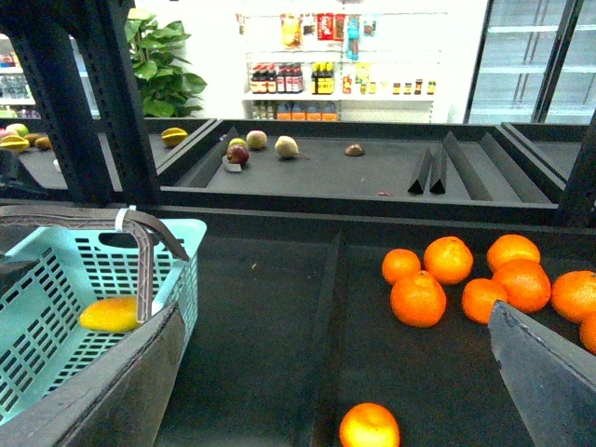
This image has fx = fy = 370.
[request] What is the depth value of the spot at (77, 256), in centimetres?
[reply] 64.5
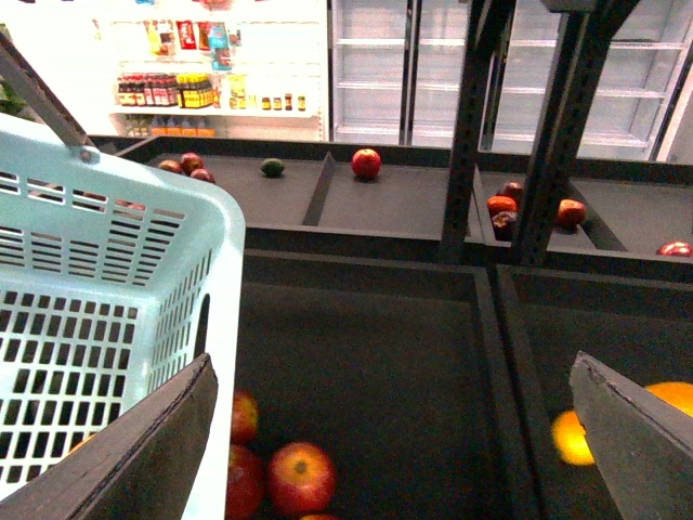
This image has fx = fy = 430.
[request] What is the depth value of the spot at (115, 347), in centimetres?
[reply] 43.1
